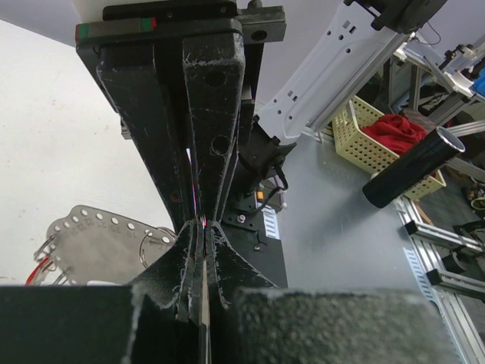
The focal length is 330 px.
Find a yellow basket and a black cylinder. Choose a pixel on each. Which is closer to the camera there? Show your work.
Yellow basket: pixel (358, 149), depth ≈ 82.9 cm
Black cylinder: pixel (428, 155), depth ≈ 67.7 cm
Comparison: 67.7 < 82.9
Answer: black cylinder
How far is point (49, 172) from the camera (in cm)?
46.2
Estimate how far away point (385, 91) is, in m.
2.59
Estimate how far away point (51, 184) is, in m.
0.45
